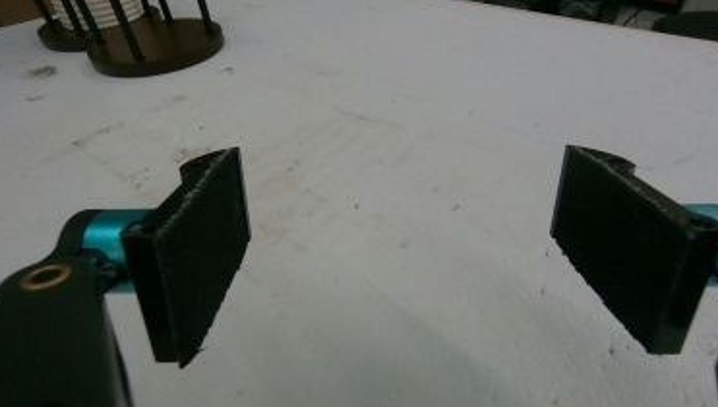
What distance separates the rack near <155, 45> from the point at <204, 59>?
0.043 m
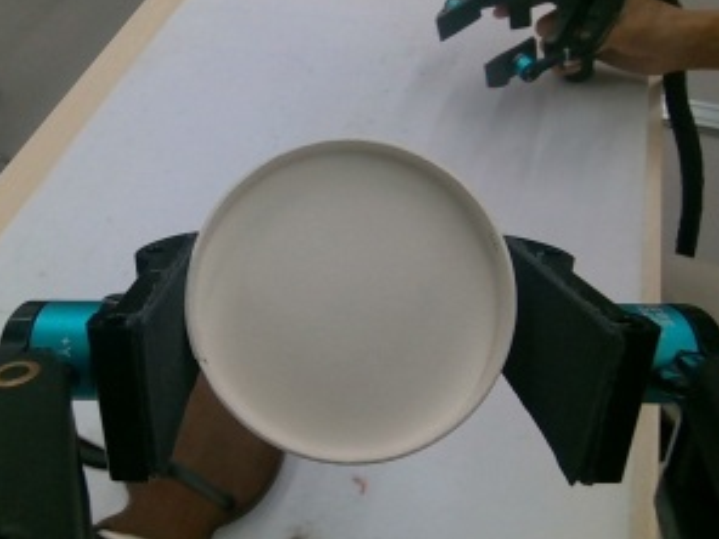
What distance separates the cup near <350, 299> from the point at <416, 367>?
0.016 m
